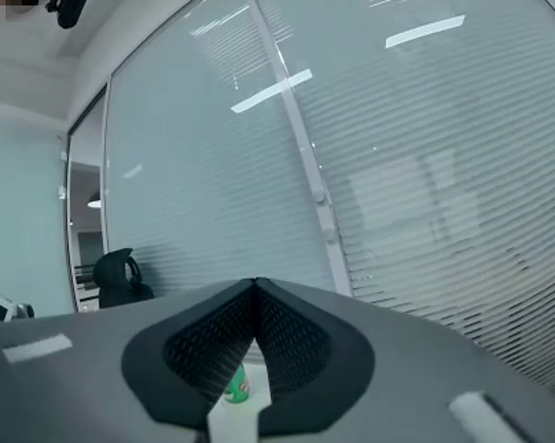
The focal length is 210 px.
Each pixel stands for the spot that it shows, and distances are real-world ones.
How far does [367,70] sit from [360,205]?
1.165 feet

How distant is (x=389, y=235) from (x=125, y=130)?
118.4cm

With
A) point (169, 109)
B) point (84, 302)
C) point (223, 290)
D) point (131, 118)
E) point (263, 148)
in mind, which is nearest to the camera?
point (223, 290)

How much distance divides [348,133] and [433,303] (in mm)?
458

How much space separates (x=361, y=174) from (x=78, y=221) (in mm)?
2809

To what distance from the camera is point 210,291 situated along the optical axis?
9.8cm

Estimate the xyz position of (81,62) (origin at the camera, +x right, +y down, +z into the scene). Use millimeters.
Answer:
(-2088, -1594, 1220)

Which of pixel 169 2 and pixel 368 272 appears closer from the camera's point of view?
pixel 368 272

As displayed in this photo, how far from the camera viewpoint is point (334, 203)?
0.50m

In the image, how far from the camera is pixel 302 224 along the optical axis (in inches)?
21.21

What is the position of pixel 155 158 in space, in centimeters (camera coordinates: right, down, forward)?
(-49.7, -24.4, 73.4)

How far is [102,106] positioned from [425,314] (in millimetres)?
2056

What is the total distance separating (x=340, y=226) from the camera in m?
0.50

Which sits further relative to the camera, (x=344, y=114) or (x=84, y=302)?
(x=84, y=302)

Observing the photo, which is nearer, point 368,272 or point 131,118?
point 368,272

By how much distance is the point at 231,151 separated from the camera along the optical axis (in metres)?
0.60

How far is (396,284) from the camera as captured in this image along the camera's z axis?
0.46 meters

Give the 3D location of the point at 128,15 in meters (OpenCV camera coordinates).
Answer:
(-1.185, -1.590, 0.889)

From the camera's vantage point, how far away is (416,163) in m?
0.42

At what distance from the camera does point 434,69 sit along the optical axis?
1.214ft

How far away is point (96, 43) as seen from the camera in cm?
109.7

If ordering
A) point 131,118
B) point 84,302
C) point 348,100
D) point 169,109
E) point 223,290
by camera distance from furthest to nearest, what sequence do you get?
1. point 84,302
2. point 131,118
3. point 169,109
4. point 348,100
5. point 223,290

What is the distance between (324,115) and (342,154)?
0.377 ft
